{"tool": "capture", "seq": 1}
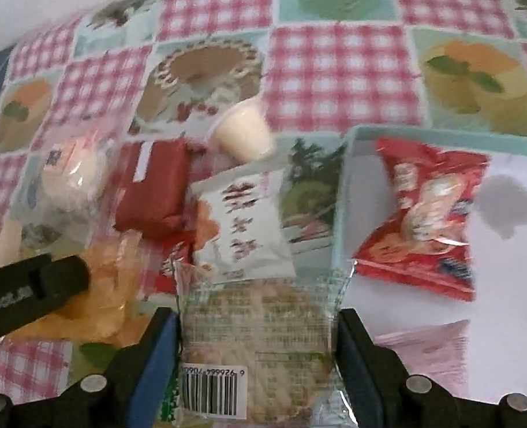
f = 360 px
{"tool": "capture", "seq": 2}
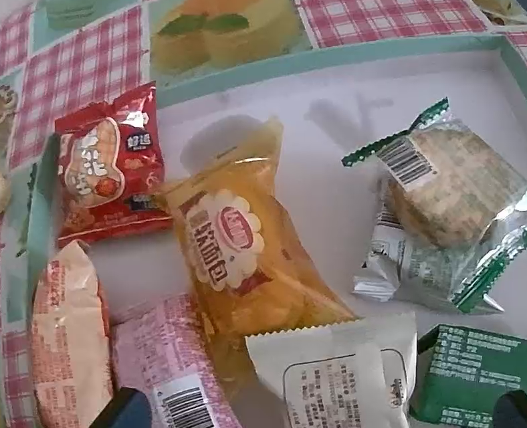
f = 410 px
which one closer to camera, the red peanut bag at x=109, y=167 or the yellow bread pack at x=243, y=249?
The yellow bread pack
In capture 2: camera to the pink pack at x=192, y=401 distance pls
5.8 inches
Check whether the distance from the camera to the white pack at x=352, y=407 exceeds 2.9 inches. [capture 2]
Yes
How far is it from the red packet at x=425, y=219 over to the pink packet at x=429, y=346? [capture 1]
2.5 inches
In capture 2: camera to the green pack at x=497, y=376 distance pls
5.3 inches
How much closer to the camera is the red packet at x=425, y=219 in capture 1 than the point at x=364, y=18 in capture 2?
3.8 inches
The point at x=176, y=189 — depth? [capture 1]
9.0 inches
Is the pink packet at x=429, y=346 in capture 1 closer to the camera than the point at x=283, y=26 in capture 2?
Yes
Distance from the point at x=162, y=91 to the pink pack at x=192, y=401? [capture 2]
6.7 inches
